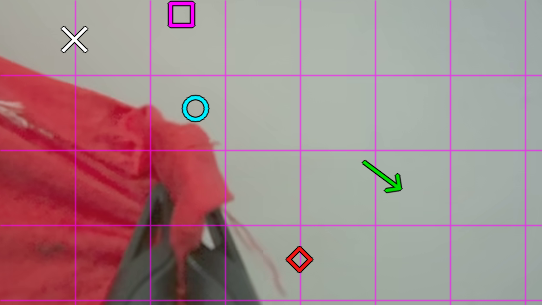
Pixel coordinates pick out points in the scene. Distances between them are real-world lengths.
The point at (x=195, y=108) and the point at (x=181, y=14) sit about 2.9 in from each other.
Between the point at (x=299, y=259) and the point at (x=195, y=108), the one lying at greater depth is the point at (x=299, y=259).
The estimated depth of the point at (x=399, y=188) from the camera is 15.2 in.
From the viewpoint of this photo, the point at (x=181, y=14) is 12.6 in away.
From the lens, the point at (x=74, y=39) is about 12.7 in away.
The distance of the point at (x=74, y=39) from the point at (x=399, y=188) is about 11.6 in.
